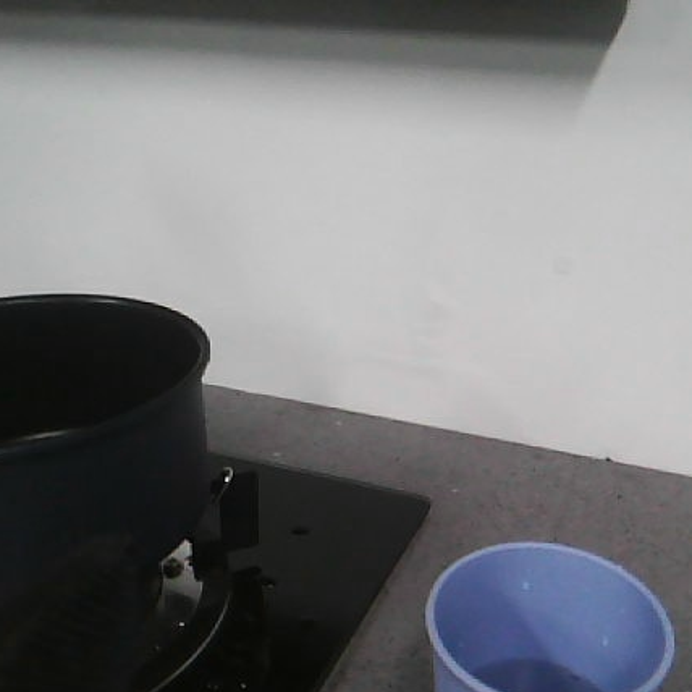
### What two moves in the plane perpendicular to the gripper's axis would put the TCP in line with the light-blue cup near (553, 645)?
right: 4.8 cm, down: 14.2 cm

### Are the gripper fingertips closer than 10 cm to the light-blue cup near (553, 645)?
no

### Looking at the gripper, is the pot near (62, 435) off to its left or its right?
left

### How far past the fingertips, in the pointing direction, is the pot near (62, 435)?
16.6 cm

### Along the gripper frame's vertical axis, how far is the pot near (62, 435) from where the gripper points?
down: 5.3 cm

